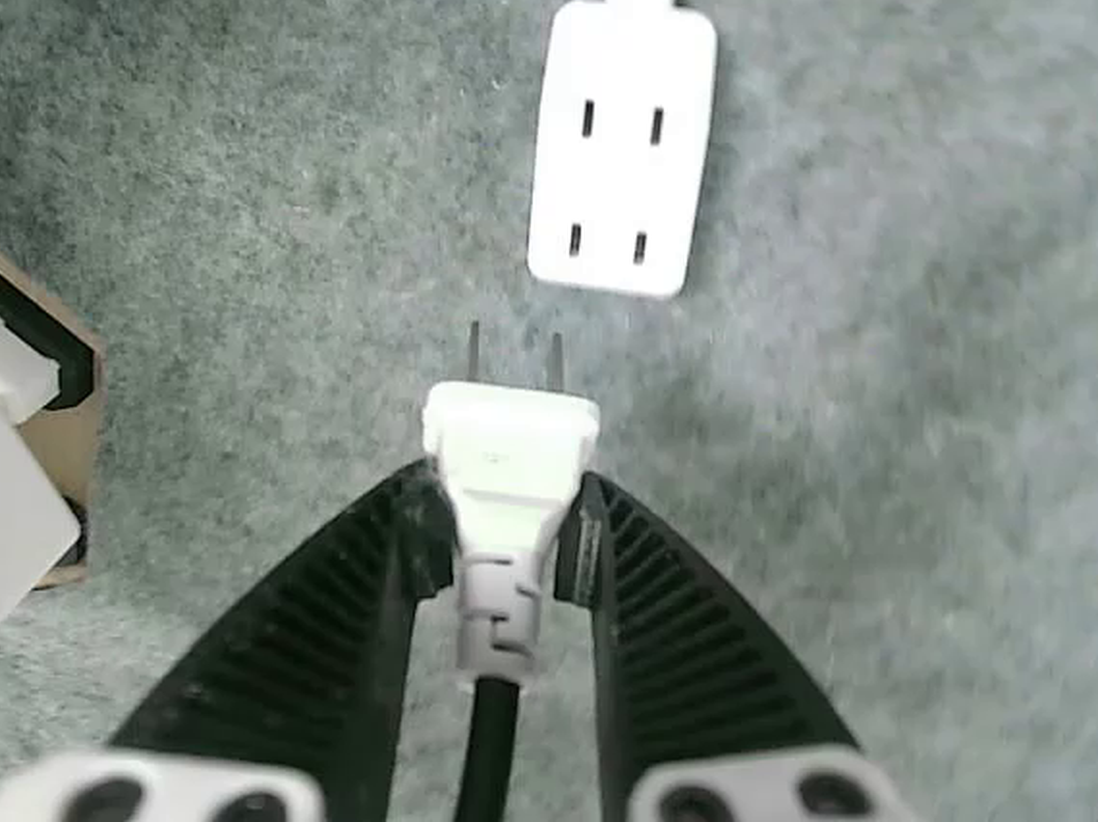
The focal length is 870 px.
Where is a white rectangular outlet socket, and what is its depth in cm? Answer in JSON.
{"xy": [622, 147], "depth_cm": 15.3}
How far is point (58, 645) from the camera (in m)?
0.263
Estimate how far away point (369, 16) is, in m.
0.165
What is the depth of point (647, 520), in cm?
11.8
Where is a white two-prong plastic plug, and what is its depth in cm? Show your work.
Pixel: (512, 437)
Edges: (478, 678), (515, 387)
Size in the image = √((515 − 478)² + (678 − 387)²) = 293 px
Physical size ≈ 4.0 cm
Depth = focal length × physical size / size in the image = 870 × 4.0 / 293 = 11.9 cm
